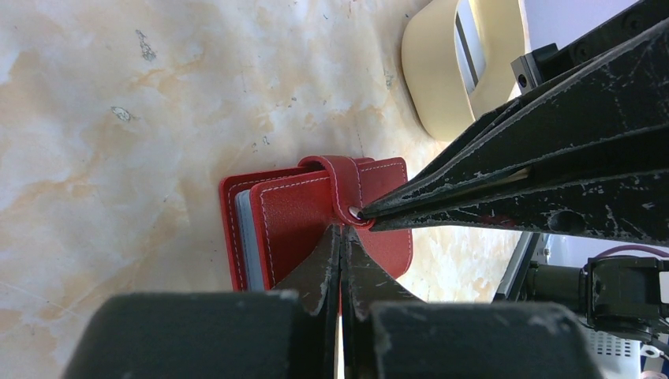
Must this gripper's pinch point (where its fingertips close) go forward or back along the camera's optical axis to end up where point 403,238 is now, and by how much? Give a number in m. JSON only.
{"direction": "forward", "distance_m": 0.043}

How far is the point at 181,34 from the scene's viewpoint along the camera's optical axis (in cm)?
12.7

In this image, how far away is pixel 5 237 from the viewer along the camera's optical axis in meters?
0.091

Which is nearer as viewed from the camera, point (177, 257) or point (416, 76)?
point (177, 257)

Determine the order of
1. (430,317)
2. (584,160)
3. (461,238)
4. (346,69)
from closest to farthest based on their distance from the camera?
1. (430,317)
2. (584,160)
3. (346,69)
4. (461,238)

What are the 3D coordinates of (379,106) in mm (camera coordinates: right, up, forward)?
(26, 54, 223)

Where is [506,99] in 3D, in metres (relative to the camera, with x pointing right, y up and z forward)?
(0.145, 0.079, 0.295)

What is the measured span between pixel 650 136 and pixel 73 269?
0.537ft

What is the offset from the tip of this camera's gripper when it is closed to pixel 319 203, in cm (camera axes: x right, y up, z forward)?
(-0.9, 1.4, -0.8)

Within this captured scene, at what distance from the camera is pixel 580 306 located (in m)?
0.406

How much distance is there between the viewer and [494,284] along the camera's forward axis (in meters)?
0.386

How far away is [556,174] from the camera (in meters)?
0.104

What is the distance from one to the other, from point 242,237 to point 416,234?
160mm

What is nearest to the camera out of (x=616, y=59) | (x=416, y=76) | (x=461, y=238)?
(x=616, y=59)

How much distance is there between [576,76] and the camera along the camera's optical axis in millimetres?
88

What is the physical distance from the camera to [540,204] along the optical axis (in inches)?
4.09

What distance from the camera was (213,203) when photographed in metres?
0.135

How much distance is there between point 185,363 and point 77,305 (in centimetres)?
10.0

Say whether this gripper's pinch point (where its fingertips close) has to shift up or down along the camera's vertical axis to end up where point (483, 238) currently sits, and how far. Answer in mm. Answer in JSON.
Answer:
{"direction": "down", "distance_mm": 34}

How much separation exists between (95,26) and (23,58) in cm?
2.2

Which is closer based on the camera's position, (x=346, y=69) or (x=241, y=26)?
(x=241, y=26)

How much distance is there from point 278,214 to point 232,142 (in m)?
0.040

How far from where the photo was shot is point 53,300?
9.8 centimetres

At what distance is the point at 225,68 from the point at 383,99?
11.6cm

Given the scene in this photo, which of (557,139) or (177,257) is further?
(177,257)

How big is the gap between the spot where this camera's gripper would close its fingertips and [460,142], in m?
0.069

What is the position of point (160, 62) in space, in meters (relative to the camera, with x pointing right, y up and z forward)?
(-0.065, 0.046, 0.122)
